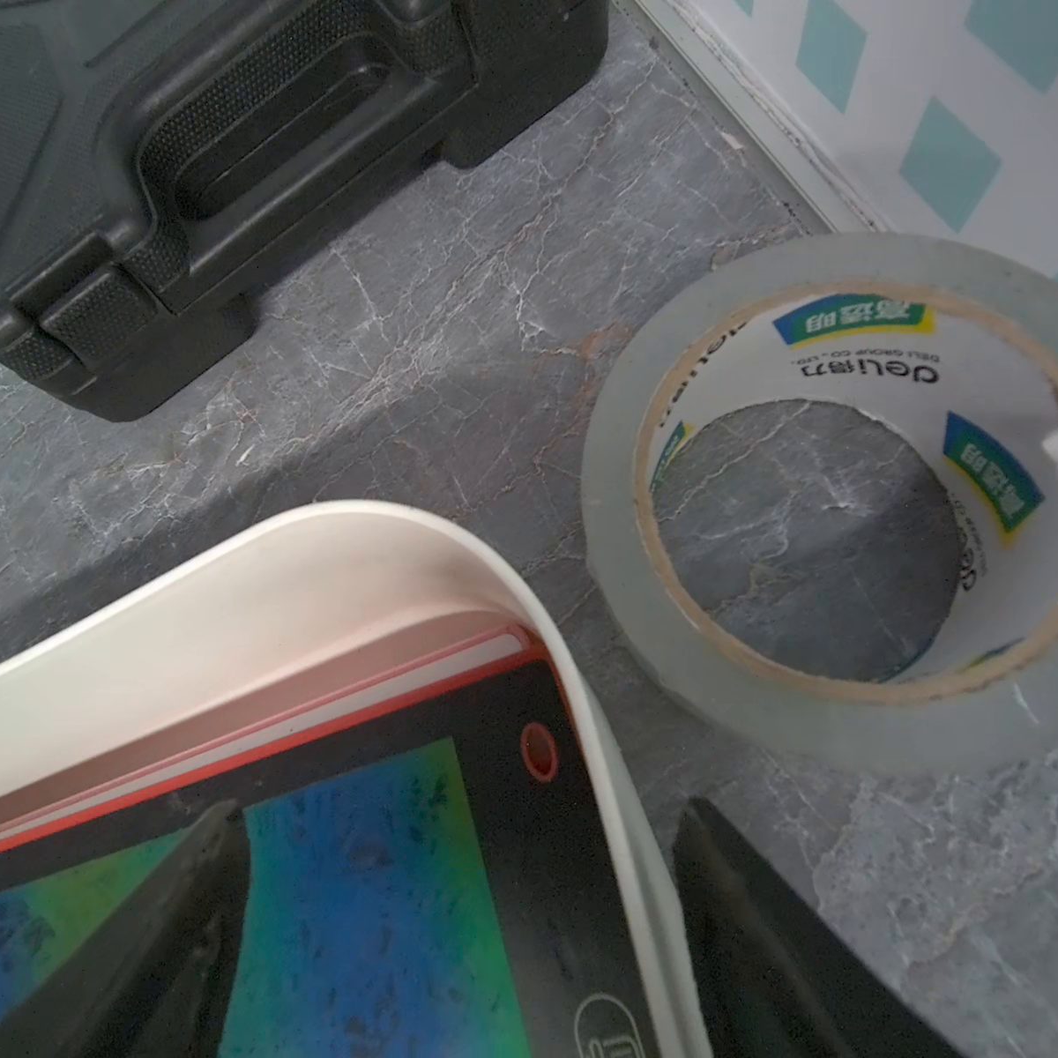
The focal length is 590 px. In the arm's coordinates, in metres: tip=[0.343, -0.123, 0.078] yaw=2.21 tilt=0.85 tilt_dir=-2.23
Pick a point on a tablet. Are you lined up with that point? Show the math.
Tablet: at (433, 935)
Spot straight below the gripper: (542, 809)
Offset right in the picture ≈ -0.025 m
Offset up in the picture ≈ -0.026 m
Picture right, in the arm's axes = (cos(yaw), sin(yaw)) = (cos(2.21), sin(2.21)) = (-0.597, 0.803)
Picture up, in the arm's axes = (-sin(yaw), cos(yaw)) = (-0.803, -0.597)
Move = offset right × picture right + offset up × picture up = -0.025 × (-0.597, 0.803) + (-0.026) × (-0.803, -0.597) = (0.036, -0.005) m
Target = tip + move = (0.343, -0.123) + (0.036, -0.005) = (0.379, -0.128) m
Length of the move = √(0.036² + (-0.005)²) = 0.036 m
Lined up (within 0.02 m)? 0.036 ≥ 0.02, so no
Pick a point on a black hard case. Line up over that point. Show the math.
Black hard case: at (162, 141)
Spot straight below the gripper: (542, 809)
Offset right in the picture ≈ -0.112 m
Offset up in the picture ≈ 0.192 m
Picture right, in the arm's axes = (cos(yaw), sin(yaw)) = (cos(2.21), sin(2.21)) = (-0.597, 0.803)
Picture up, in the arm's axes = (-sin(yaw), cos(yaw)) = (-0.803, -0.597)
Move = offset right × picture right + offset up × picture up = -0.112 × (-0.597, 0.803) + 0.192 × (-0.803, -0.597) = (-0.087, -0.205) m
Target = tip + move = (0.343, -0.123) + (-0.087, -0.205) = (0.256, -0.328) m
Length of the move = √((-0.087)² + (-0.205)²) = 0.223 m
Lined up to begin with (within 0.02 m)? 0.223 ≥ 0.02, so no
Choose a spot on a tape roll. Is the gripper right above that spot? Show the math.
Tape roll: at (914, 328)
Spot straight below the gripper: (542, 809)
Offset right in the picture ≈ 0.092 m
Offset up in the picture ≈ 0.096 m
Picture right, in the arm's axes = (cos(yaw), sin(yaw)) = (cos(2.21), sin(2.21)) = (-0.597, 0.803)
Picture up, in the arm's axes = (-sin(yaw), cos(yaw)) = (-0.803, -0.597)
Move = offset right × picture right + offset up × picture up = 0.092 × (-0.597, 0.803) + 0.096 × (-0.803, -0.597) = (-0.132, 0.017) m
Target = tip + move = (0.343, -0.123) + (-0.132, 0.017) = (0.211, -0.106) m
Length of the move = √((-0.132)² + 0.017²) = 0.133 m
Lined up (within 0.02 m)? 0.133 ≥ 0.02, so no
